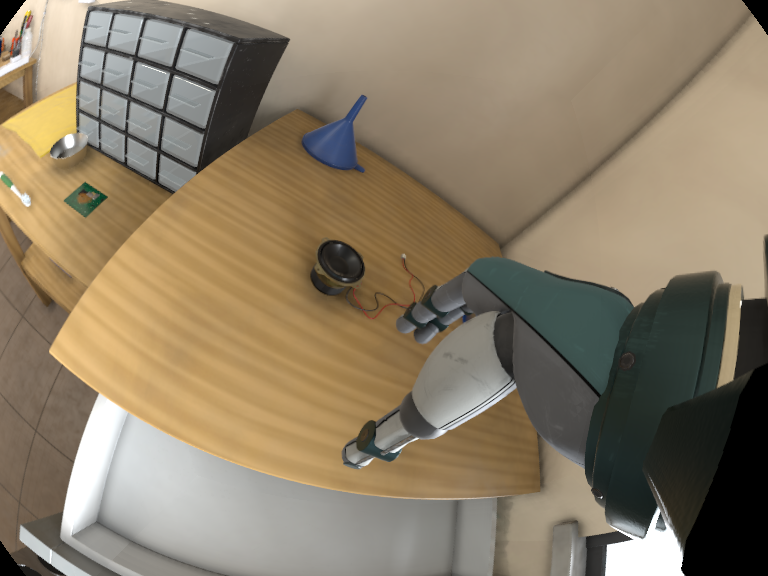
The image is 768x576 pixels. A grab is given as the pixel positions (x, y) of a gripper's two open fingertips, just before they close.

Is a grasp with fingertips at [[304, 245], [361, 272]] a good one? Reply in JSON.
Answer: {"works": true}

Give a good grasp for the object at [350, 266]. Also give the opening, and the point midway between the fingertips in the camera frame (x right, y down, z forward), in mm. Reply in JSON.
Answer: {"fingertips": [[303, 253], [358, 293]], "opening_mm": 75, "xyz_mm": [-58, -16, 299]}

